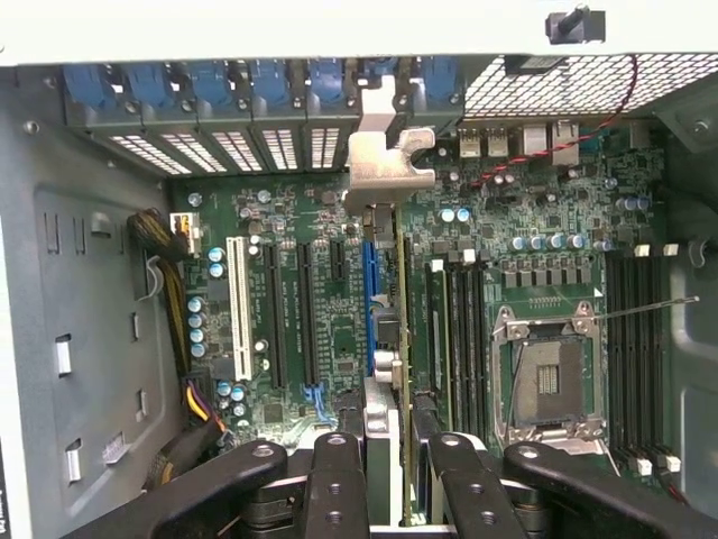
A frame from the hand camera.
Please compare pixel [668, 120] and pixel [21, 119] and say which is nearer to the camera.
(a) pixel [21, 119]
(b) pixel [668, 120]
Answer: a
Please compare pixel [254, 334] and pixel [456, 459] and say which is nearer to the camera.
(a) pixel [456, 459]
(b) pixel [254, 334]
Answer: a
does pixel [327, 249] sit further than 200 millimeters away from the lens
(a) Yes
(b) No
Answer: a
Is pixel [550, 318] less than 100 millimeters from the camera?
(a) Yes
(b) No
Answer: b
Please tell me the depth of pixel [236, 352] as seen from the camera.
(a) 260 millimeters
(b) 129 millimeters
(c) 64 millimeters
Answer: a
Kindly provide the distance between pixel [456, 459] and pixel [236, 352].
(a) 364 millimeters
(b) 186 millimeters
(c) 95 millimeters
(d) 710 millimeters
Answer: b
